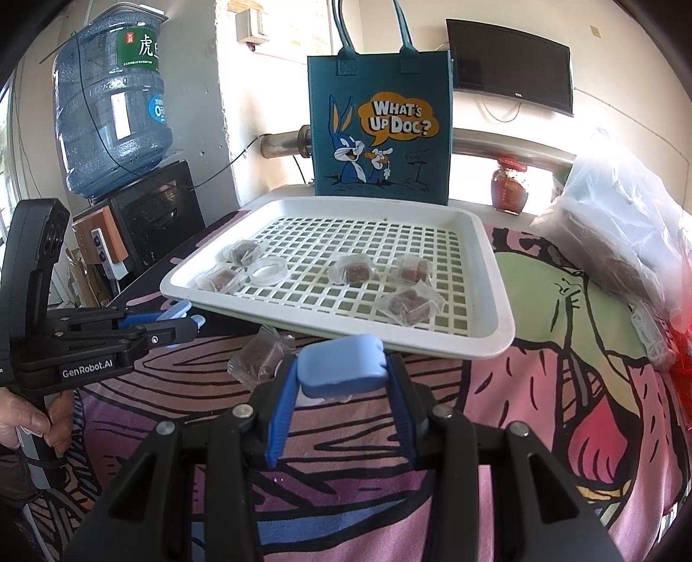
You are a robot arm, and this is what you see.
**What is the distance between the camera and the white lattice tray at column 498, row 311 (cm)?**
16.5 centimeters

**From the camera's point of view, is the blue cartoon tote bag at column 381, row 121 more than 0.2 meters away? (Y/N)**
Y

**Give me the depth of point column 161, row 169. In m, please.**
0.407 meters

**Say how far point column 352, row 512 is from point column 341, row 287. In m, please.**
0.182 meters

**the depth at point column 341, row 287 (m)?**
0.241 meters

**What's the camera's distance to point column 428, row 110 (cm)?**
35.0 centimeters

